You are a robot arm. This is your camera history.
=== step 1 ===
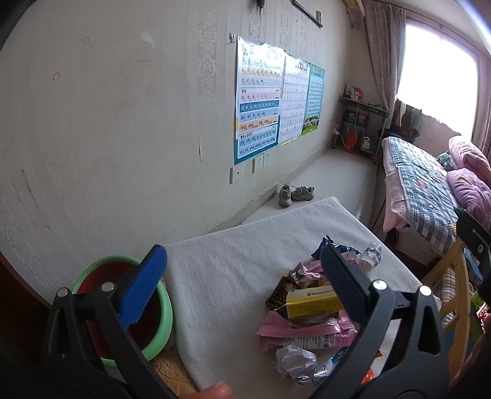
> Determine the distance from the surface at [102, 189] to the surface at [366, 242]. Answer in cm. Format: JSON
{"result_cm": 75.2}
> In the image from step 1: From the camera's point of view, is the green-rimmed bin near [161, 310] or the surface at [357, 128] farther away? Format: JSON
{"result": "surface at [357, 128]"}
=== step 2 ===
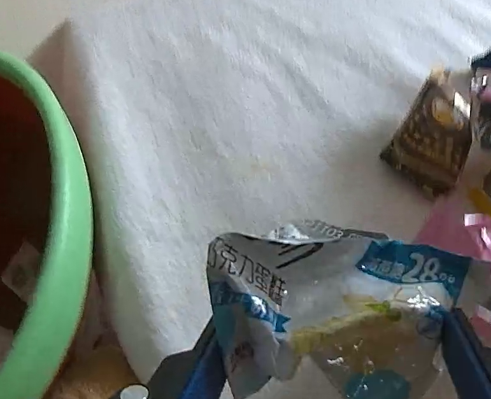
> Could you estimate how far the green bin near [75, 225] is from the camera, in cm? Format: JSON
{"result_cm": 17.1}
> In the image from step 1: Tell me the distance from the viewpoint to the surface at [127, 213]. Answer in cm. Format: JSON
{"result_cm": 52.5}
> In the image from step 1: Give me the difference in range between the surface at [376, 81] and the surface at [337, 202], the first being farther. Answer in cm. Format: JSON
{"result_cm": 116.9}
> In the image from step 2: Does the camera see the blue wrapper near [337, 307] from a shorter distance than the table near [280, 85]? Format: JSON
{"result": true}
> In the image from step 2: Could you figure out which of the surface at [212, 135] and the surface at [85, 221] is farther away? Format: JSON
{"result": "surface at [212, 135]"}
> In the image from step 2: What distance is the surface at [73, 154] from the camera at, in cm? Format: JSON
{"result_cm": 18.4}
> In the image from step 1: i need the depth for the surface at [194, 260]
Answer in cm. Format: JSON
{"result_cm": 38.4}
